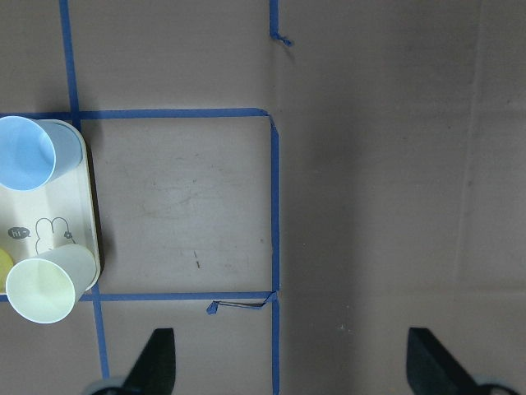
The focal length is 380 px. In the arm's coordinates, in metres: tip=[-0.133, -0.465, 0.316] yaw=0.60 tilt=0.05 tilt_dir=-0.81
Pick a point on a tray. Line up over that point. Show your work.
Tray: pixel (50, 217)
Going straight down, the gripper lands at: (274, 202)
Offset right in the picture ≈ -0.285 m
Offset up in the picture ≈ -0.013 m
Picture right, in the arm's axes = (cos(yaw), sin(yaw)) = (cos(0.60), sin(0.60)) = (0.825, 0.565)
Picture up, in the arm's axes = (-sin(yaw), cos(yaw)) = (-0.565, 0.825)
Move = offset right * picture right + offset up * picture up = -0.285 * (0.825, 0.565) + (-0.013) * (-0.565, 0.825) = (-0.228, -0.172) m
Goal = tip + move = (-0.133, -0.465) + (-0.228, -0.172) = (-0.361, -0.637) m
Distance to move = sqrt((-0.228)^2 + (-0.172)^2) = 0.286 m
Lined up to begin with (within 0.02 m)? 0.286 >= 0.02, so no
